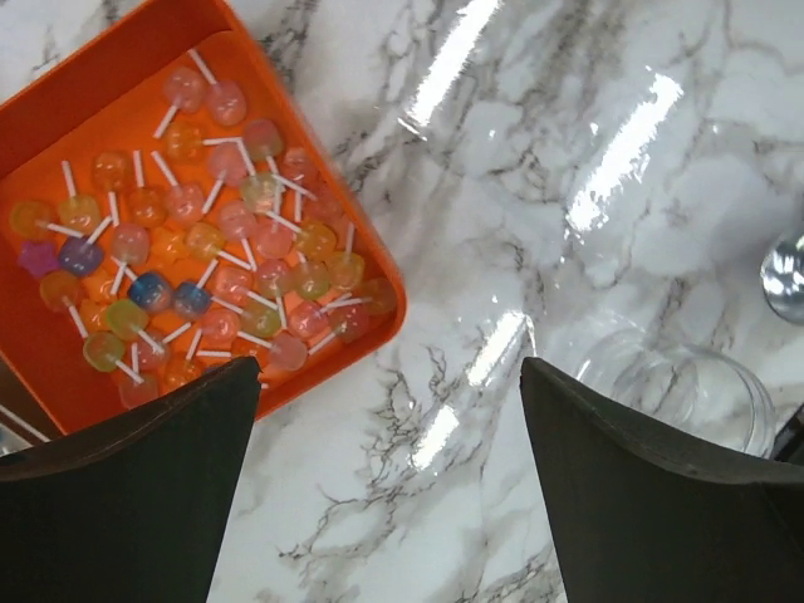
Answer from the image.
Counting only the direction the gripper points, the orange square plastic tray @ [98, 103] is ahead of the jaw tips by 16.7 centimetres.
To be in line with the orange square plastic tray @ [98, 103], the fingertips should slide 15.6 centimetres to the left.
